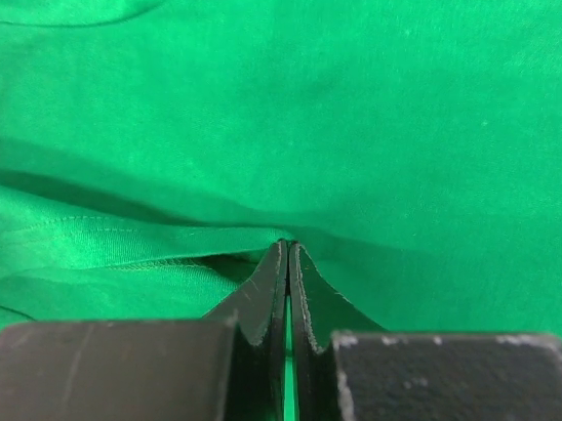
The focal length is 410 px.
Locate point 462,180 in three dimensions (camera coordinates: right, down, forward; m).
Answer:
(0.063, -0.010, 0.139)

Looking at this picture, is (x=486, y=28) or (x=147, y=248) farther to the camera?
(x=147, y=248)

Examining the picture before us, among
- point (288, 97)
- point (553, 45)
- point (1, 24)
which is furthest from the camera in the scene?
point (1, 24)

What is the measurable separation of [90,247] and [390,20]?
145mm

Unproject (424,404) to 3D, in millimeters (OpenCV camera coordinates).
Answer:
(11, 14, 30)

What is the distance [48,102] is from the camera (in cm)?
19.1

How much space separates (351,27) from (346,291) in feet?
0.327

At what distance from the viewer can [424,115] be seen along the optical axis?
0.139m

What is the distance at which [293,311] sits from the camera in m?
0.087

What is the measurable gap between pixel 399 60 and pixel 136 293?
15.2 centimetres

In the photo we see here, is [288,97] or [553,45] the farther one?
[288,97]

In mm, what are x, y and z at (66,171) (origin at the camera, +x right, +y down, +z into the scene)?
(-104, -19, 197)

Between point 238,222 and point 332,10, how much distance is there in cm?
9.0

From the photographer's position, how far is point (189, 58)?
162mm

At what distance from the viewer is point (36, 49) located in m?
0.187

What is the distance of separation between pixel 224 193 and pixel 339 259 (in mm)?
56

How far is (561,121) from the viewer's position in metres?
0.125

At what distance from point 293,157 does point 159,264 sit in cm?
7.6

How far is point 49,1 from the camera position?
18.0cm

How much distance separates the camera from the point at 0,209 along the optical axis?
18.1cm

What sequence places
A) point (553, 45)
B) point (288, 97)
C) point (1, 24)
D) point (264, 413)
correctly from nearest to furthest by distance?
point (264, 413)
point (553, 45)
point (288, 97)
point (1, 24)

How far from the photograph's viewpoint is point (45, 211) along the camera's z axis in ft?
0.579

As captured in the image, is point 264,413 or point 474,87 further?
point 474,87
